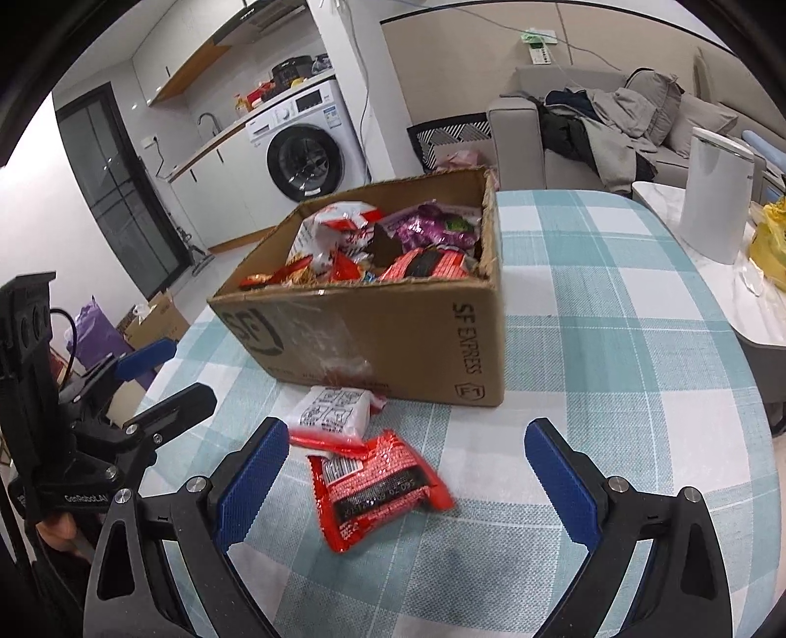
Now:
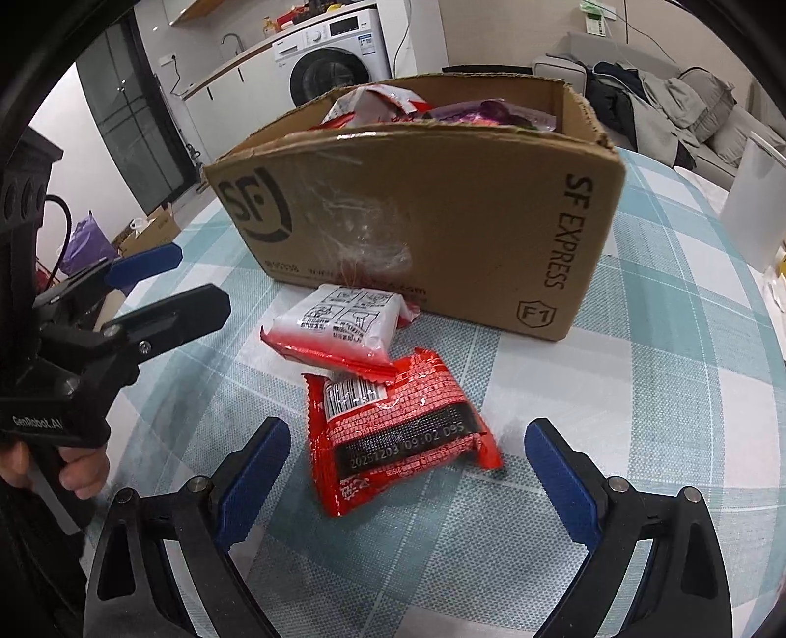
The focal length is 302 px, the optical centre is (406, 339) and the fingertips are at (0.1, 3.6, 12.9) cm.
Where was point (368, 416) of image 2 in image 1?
[352, 481]
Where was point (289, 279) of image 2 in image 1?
[288, 380]
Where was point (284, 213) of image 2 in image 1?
[275, 337]
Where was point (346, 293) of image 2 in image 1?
[330, 394]
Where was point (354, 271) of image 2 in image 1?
[334, 374]
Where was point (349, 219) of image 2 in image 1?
[321, 343]
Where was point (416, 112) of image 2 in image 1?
[367, 225]
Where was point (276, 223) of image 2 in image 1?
[271, 343]
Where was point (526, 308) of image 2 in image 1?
[462, 389]
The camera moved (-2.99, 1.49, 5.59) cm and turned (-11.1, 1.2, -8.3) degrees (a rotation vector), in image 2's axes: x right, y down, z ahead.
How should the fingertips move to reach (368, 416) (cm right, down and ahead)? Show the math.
Match in image 1: (352, 481)
Lens distortion: too large to triangulate
Estimated depth: about 11.8 cm
Right of the camera = (x - centre x) * depth / focal length = (368 - 406) * 11.8 / 302 = -1.5 cm
Down from the camera = (y - centre y) * depth / focal length = (416 - 339) * 11.8 / 302 = 3.0 cm
From the fingertips = (right, down, depth) - fingertips = (-1.5, 3.0, 11.8) - (0.1, 3.6, 12.9) = (-1.6, -0.6, -1.1) cm
Between the fingers? yes
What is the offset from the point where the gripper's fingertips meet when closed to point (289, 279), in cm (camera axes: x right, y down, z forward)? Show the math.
Match in image 1: (288, 380)
Lens distortion: too large to triangulate
Estimated depth: about 21.1 cm
Right of the camera: about -8.8 cm
Down from the camera: about -4.4 cm
From the fingertips = (right, down, depth) - fingertips = (-8.8, -4.4, 21.1) - (0.1, 3.6, 12.9) = (-8.9, -8.0, 8.2) cm
Between the fingers? no
